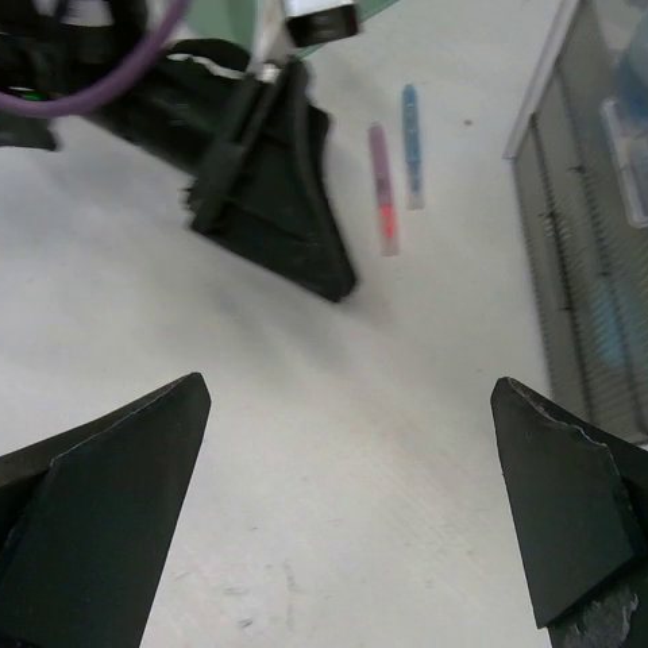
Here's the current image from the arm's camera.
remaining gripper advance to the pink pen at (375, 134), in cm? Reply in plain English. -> The axial distance from the jaws to the pink pen at (375, 134) is 32.5 cm.
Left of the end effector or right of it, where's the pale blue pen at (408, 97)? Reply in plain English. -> The pale blue pen at (408, 97) lies to the gripper's right.
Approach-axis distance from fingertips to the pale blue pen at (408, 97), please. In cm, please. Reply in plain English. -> The pale blue pen at (408, 97) lies ahead of the gripper tips, along the gripper axis, by 36.0 cm.
